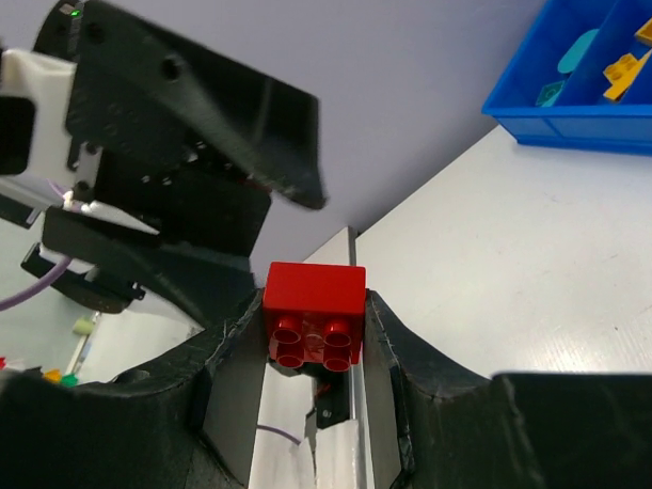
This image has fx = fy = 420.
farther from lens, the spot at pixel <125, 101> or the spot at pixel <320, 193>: spot at pixel <125, 101>
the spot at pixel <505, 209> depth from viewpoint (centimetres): 57
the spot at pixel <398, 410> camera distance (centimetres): 6
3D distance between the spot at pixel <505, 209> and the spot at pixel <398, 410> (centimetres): 56
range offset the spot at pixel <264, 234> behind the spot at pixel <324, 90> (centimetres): 24
